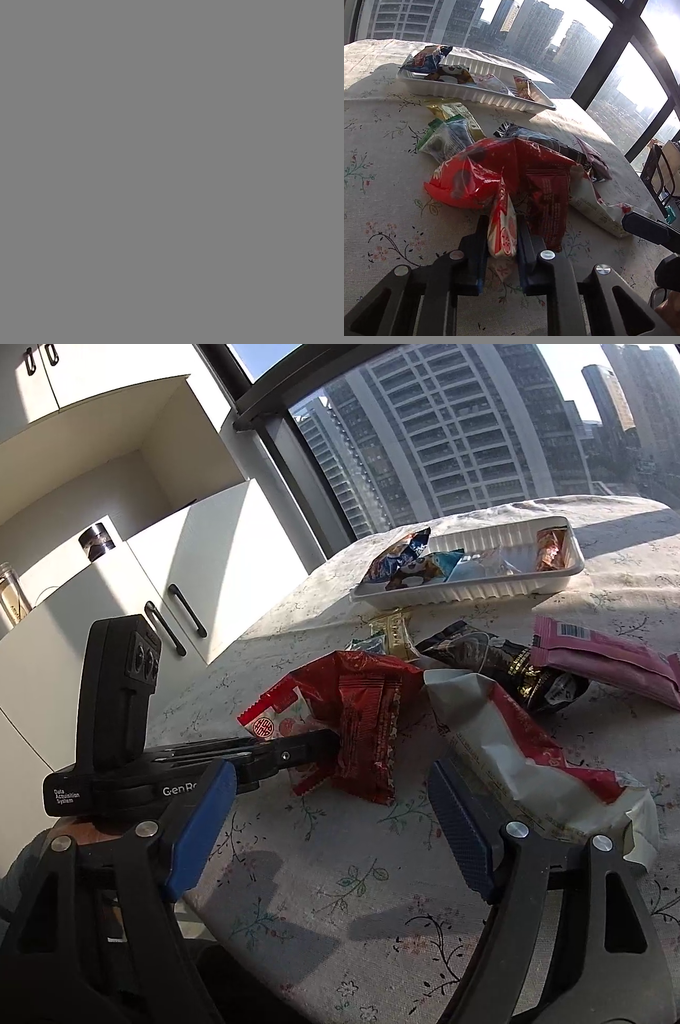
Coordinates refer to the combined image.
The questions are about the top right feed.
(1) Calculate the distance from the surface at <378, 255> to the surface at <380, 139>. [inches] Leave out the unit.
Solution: 4.6
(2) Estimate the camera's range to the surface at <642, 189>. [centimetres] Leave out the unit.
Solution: 34.4
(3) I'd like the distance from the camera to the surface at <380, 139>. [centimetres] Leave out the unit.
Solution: 14.8
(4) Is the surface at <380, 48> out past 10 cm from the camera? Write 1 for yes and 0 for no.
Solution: 1
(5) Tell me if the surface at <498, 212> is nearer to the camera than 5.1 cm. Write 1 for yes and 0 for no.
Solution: 0
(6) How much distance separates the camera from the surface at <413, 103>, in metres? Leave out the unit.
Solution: 0.209
